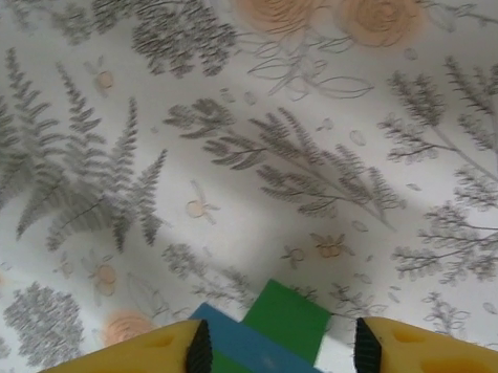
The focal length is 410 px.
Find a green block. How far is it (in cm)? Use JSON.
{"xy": [281, 313], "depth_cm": 17.1}
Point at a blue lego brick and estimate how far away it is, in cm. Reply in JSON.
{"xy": [235, 339], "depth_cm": 14.2}
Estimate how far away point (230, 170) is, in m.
0.183
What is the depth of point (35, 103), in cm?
20.5
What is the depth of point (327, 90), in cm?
16.4
